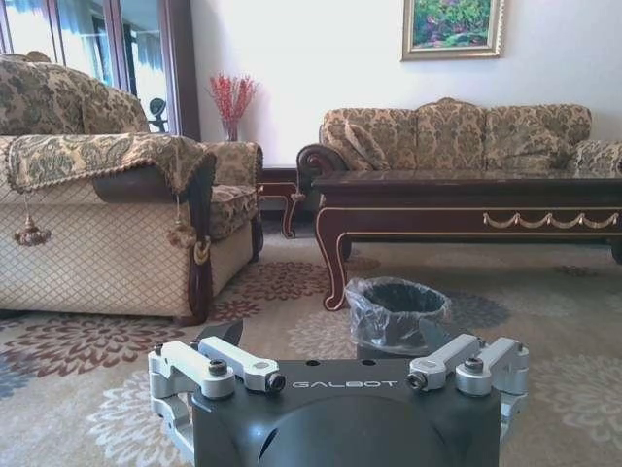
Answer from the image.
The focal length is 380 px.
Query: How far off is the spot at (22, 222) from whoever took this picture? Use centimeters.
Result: 129.9 cm
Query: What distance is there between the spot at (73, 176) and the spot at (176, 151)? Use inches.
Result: 11.8 in
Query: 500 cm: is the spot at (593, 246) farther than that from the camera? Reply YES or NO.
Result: NO
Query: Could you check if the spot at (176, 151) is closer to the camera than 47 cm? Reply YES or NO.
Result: NO
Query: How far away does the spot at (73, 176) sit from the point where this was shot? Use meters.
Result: 1.100 m
